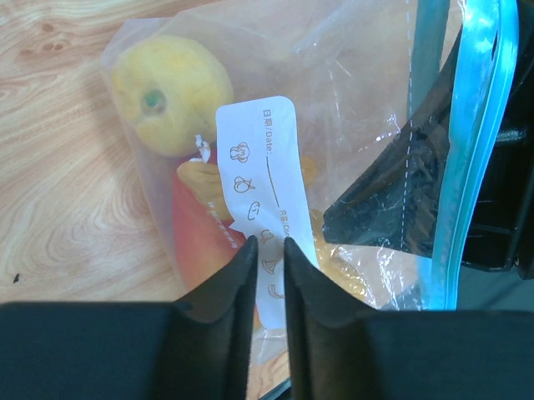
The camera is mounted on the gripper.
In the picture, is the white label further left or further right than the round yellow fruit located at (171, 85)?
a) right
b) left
a
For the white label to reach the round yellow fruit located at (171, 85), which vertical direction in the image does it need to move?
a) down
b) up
b
